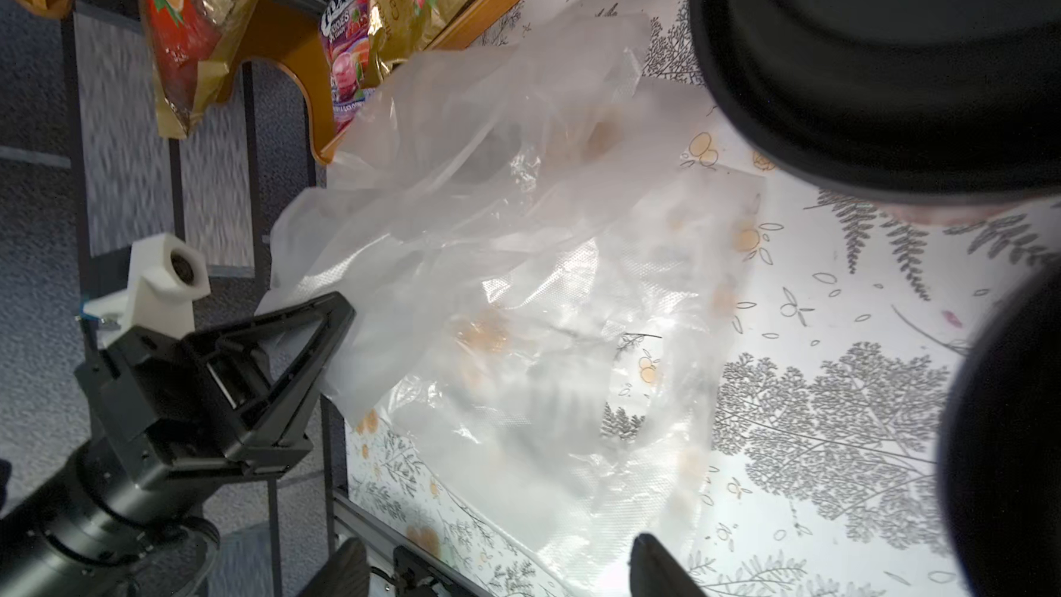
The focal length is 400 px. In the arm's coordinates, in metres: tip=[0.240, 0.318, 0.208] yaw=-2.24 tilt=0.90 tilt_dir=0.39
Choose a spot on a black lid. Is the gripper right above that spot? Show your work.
Black lid: at (888, 77)
Spot straight below the gripper: (752, 410)
Error right in the picture ≈ 0.061 m
Error up in the picture ≈ 0.088 m
Picture right, in the arm's axes = (cos(yaw), sin(yaw)) = (cos(-2.24), sin(-2.24)) = (-0.620, -0.784)
Picture up, in the arm's axes = (-sin(yaw), cos(yaw)) = (0.784, -0.620)
Move = error right · picture right + error up · picture up = 0.061 · (-0.620, -0.784) + 0.088 · (0.784, -0.620) = (0.031, -0.102) m
New position = tip + move = (0.240, 0.318) + (0.031, -0.102) = (0.271, 0.216) m
Length of the move = √(0.031² + (-0.102)²) = 0.107 m
Lined up (within 0.02 m)? 0.107 ≥ 0.02, so no
